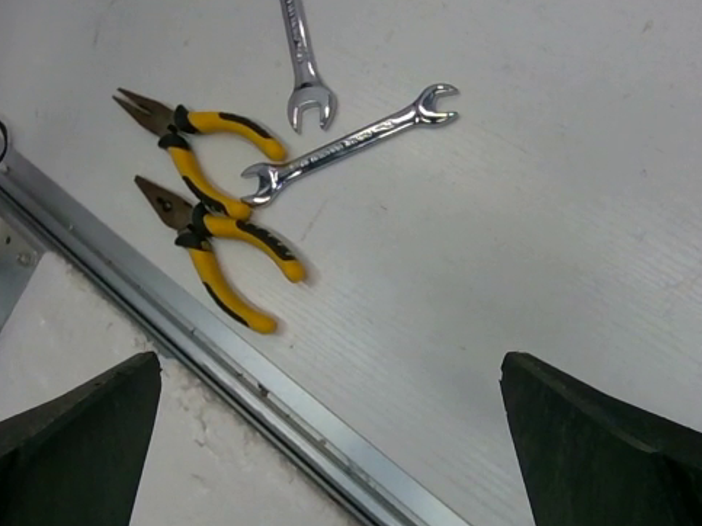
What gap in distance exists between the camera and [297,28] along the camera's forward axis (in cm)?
38.0

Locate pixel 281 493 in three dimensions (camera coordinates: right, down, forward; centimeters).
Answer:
(-4.1, 13.5, 32.9)

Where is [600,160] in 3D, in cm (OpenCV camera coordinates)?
(12.7, -5.2, 29.6)

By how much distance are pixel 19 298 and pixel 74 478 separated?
401 mm

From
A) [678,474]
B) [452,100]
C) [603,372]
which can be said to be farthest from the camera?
[452,100]

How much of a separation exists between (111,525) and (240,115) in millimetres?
305

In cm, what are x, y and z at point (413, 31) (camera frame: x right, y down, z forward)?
(3.8, -14.0, 34.9)

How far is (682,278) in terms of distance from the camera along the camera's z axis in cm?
27.2

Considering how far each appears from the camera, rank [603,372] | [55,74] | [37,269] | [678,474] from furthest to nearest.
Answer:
[55,74], [37,269], [603,372], [678,474]

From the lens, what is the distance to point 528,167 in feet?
1.015

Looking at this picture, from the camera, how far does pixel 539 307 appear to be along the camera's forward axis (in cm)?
29.5

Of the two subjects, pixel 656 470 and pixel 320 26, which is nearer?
pixel 656 470

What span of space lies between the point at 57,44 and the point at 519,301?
0.432m

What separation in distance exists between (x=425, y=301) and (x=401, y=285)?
0.017 meters

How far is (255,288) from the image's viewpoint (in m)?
0.364

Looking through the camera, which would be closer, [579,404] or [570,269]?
[579,404]

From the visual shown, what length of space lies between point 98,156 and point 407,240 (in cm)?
26.3

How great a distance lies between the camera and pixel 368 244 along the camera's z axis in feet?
1.109

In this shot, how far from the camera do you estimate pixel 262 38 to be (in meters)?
0.393

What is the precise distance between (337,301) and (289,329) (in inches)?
1.41

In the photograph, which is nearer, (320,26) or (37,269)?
(320,26)

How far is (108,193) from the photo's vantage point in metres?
0.427

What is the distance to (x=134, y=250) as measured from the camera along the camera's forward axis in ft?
1.342
